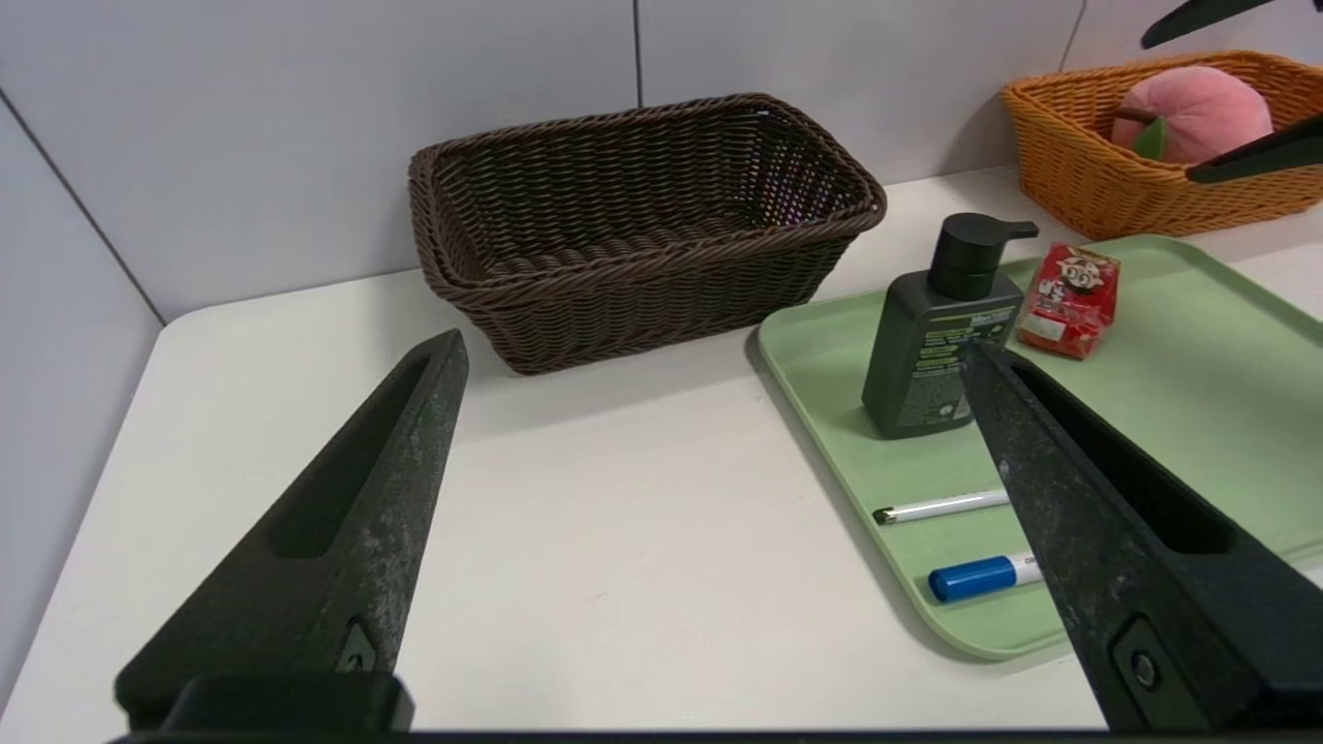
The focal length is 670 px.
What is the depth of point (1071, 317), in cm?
44.0
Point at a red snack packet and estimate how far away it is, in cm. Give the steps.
Pixel: (1068, 311)
Edge pixels: (1029, 289), (1114, 313)
Apparent size = sqrt((1114 - 1029)^2 + (313 - 289)^2) = 88 px
True size ≈ 6.1 cm
Depth = focal length * true size / apparent size = 670 * 6.1 / 88 = 46.4 cm
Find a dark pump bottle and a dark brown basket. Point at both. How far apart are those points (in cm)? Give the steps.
Dark pump bottle: at (953, 303), depth ≈ 33.7 cm
Dark brown basket: at (622, 230), depth ≈ 56.5 cm
Offset across the image ≈ 20.0 cm
Depth offset = 56.5 - 33.7 = 22.8 cm
Total distance = sqrt(offset across the image^2 + depth offset^2) = sqrt(20.0^2 + 22.8^2) = 30.3 cm
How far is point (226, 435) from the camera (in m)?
0.43
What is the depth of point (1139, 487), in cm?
8.6
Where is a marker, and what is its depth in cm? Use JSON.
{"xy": [966, 580], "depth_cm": 32.0}
